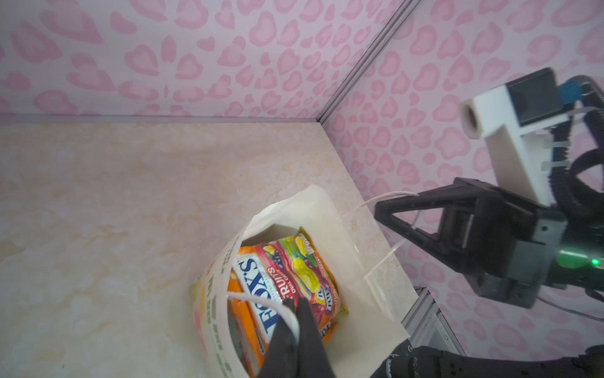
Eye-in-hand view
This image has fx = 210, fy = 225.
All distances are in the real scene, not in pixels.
Going straight from the spot at pixel (304, 48) to the spot at pixel (325, 48) covers 8 centimeters.
The camera sees the spot at pixel (325, 48) at a depth of 63 centimeters.
Between the spot at pixel (395, 204) and the spot at pixel (263, 44), the distance is 51 centimeters.
In this photo, of the spot at pixel (263, 44) and the spot at pixel (395, 204), the one closer to the camera is the spot at pixel (395, 204).
The segment joining the spot at pixel (282, 164) and the spot at pixel (327, 284) has a length of 44 centimeters.
Measured from the camera, the spot at pixel (282, 164) is 67 centimeters away.
Of the spot at pixel (531, 81) and the spot at pixel (327, 284), the one farther from the camera is the spot at pixel (327, 284).
